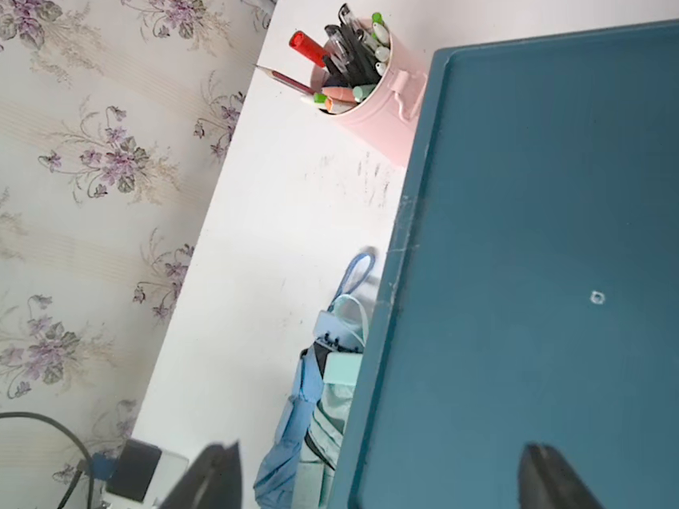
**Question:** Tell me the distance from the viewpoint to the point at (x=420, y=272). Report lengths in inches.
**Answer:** ~8.9 in

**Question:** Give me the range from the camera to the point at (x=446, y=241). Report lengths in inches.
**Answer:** ~8.7 in

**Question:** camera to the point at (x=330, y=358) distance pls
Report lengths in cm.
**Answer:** ~46.9 cm

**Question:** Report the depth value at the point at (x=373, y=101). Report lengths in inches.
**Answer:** ~17.8 in

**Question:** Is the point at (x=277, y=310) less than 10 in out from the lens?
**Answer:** no

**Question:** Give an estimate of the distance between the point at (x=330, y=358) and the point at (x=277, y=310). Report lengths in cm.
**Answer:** ~14.9 cm

